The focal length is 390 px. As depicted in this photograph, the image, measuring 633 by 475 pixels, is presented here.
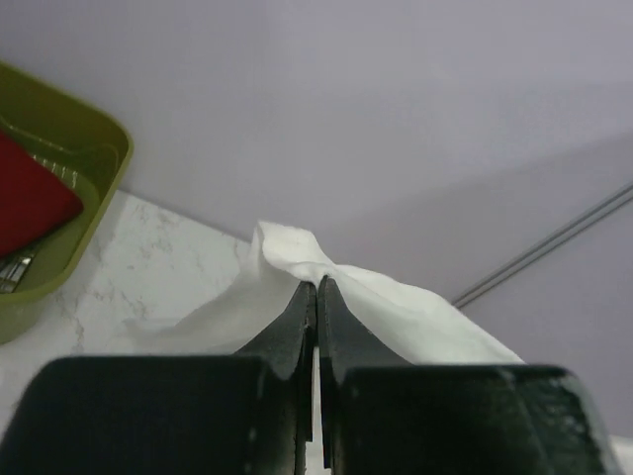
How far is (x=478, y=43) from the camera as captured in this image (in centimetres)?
61.3

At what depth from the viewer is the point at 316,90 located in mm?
655

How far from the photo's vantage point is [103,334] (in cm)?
59.1

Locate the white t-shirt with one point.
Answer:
[287,252]

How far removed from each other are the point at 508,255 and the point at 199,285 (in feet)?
2.550

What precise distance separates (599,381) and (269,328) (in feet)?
3.112

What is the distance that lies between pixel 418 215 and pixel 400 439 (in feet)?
2.912

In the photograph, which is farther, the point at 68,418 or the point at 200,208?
the point at 200,208

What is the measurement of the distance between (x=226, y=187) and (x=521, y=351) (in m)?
0.801

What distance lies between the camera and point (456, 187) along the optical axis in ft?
2.733

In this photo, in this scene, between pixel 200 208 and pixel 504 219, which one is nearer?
pixel 200 208

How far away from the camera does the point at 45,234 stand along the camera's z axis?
0.591 metres

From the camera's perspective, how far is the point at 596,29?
61.1 cm

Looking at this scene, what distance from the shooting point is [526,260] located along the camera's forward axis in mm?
1006

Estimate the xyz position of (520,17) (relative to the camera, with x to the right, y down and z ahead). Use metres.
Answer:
(0.306, -0.341, 0.589)

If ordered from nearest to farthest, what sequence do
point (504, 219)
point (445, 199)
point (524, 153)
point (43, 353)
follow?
point (43, 353) → point (524, 153) → point (445, 199) → point (504, 219)

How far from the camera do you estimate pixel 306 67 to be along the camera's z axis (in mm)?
626

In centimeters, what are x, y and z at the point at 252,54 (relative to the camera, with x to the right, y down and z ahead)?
(-10.9, -29.0, 60.6)
